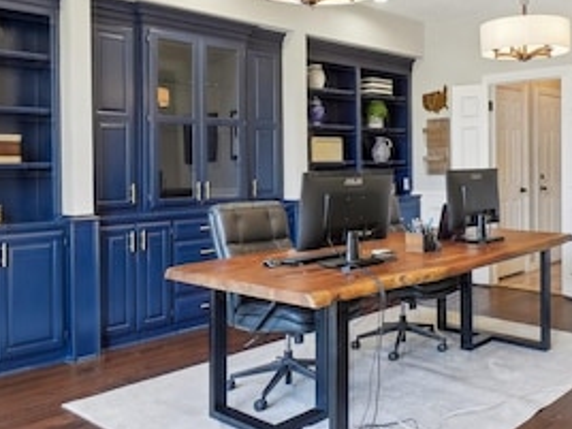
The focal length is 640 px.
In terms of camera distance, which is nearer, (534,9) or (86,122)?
(86,122)

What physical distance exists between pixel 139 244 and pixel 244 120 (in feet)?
4.20

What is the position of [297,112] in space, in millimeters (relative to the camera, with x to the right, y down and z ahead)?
(129, -892, 5571)

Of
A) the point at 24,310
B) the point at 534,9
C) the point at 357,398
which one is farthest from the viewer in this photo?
the point at 534,9

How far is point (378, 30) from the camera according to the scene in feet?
20.3

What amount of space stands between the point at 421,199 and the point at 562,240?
2.93 meters

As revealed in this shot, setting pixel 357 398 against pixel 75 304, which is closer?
pixel 357 398

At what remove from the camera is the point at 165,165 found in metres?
4.97

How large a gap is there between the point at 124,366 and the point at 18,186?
1436 mm

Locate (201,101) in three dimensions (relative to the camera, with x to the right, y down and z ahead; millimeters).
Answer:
(-604, -876, 5085)

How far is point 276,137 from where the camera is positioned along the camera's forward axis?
5532 mm

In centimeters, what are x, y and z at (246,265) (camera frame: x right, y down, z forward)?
(-16, 24, 315)

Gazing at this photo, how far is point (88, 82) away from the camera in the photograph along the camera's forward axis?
14.7ft

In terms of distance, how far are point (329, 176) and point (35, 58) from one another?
2.42 meters

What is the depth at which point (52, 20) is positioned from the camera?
176 inches

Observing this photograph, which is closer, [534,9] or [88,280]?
[88,280]

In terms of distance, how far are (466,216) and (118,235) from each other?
7.84 feet

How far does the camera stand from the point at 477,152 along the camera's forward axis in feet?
19.8

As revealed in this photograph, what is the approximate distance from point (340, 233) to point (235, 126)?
7.92ft

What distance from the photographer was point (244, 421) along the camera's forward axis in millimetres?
3137

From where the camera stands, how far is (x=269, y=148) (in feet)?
18.0

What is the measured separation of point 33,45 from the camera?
463cm

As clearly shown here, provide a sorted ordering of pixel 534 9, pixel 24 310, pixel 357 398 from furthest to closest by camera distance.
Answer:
pixel 534 9, pixel 24 310, pixel 357 398
